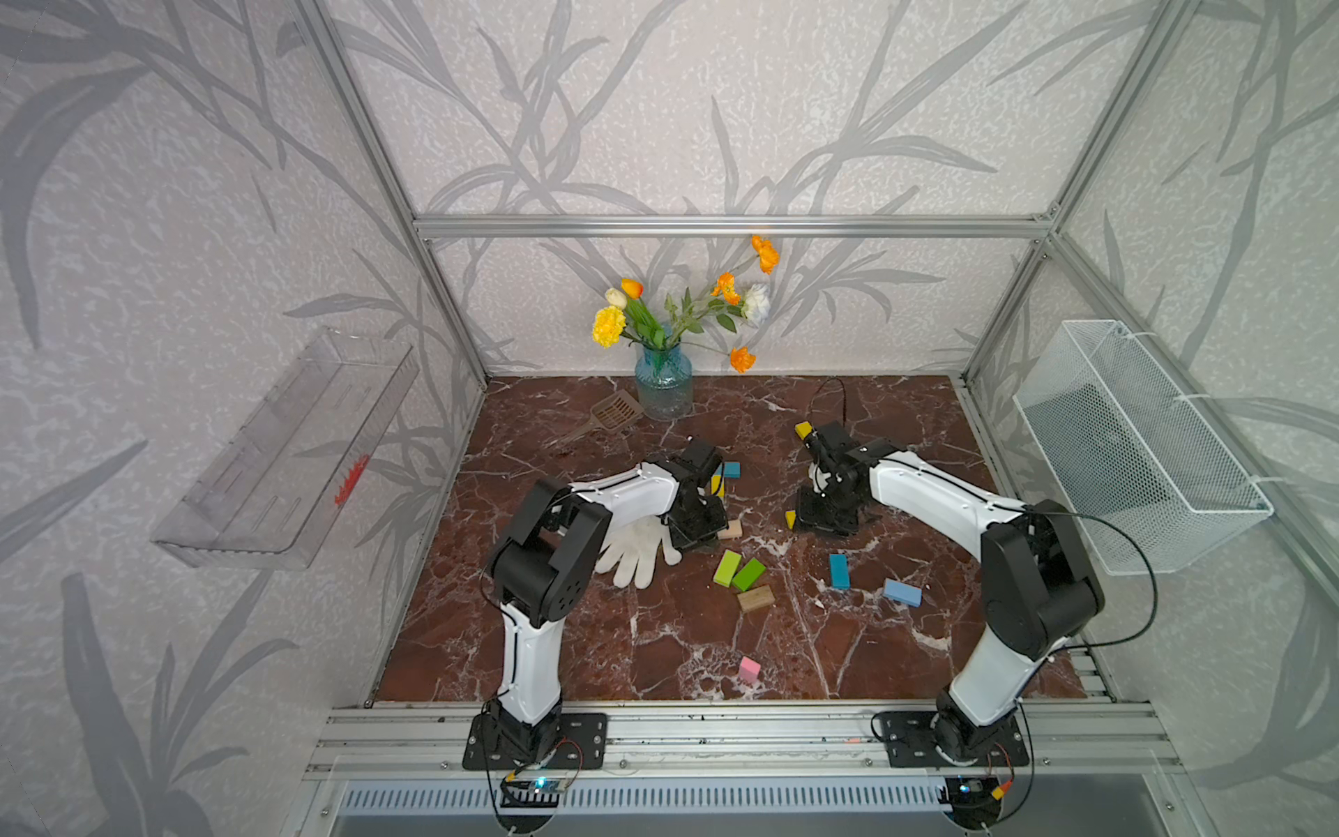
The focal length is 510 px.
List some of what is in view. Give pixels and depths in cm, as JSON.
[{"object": "pink block", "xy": [749, 669], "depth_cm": 76.8}, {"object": "dark wood block", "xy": [760, 597], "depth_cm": 88.2}, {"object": "blue glass vase", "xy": [666, 396], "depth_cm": 106.8}, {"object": "lime green block", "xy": [729, 561], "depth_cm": 92.5}, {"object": "dark green block", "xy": [747, 577], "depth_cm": 90.7}]
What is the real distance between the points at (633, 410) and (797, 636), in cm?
57.7
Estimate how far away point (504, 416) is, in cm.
115.6
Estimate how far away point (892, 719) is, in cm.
76.7
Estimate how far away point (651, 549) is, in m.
0.946
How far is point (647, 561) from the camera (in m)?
0.933
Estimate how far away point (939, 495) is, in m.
0.571
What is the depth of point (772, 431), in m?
1.129
